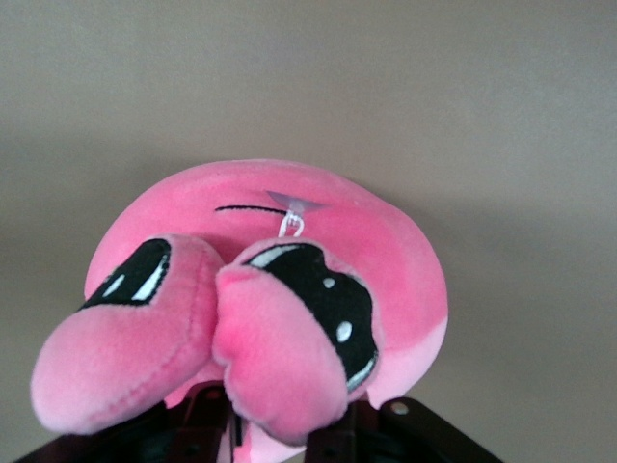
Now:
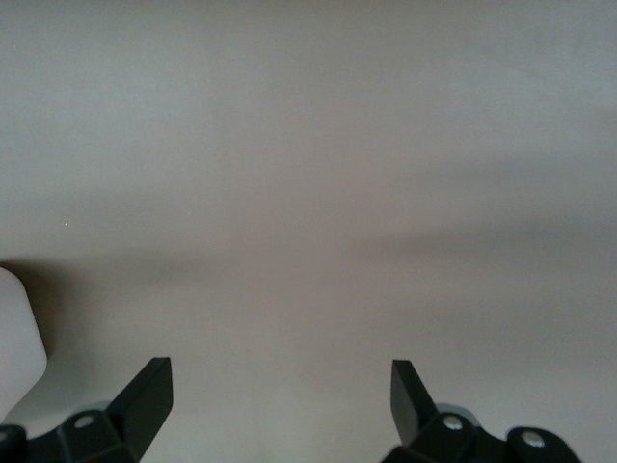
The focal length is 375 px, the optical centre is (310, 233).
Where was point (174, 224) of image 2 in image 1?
[26, 166]
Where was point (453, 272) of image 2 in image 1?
[513, 371]
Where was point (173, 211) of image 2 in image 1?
[26, 140]
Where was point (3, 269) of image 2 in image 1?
out of view
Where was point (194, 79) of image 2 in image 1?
out of view
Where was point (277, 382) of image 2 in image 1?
out of view
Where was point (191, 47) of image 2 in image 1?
out of view
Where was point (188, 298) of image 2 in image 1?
[29, 313]
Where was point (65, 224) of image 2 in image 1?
out of view
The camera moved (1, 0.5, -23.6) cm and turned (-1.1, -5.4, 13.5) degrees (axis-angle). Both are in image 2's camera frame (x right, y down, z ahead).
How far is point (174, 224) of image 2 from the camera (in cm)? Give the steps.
Same point in image 1: (26, 166)
Lens distortion: small
Without the rotation = (26, 166) rotated by (1.1, 5.4, -13.5) degrees = (69, 223)
Shift in x = 69 - 174 = -105 px
Pixels from centre = 69 - 310 = -241 px
Depth = (focal length * move right - pixels from centre * move ahead) / shift = (375 * 1 - (-241) * (-23.6)) / (-105) = (375 - 5687.6) / (-105) = -5312.6 / (-105) = 50.6 cm
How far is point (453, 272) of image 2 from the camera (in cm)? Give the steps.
Same point in image 1: (513, 371)
Lens distortion: small
Without the rotation = (513, 371) rotated by (1.1, 5.4, -13.5) degrees = (588, 313)
Shift in x = 588 - 453 = 135 px
Pixels from centre = 588 - 310 = 278 px
Depth = (focal length * move right - pixels from centre * move ahead) / shift = (375 * 1 - 278 * (-23.6)) / 135 = (375 - (-6560.8)) / 135 = 6935.8 / 135 = 51.4 cm
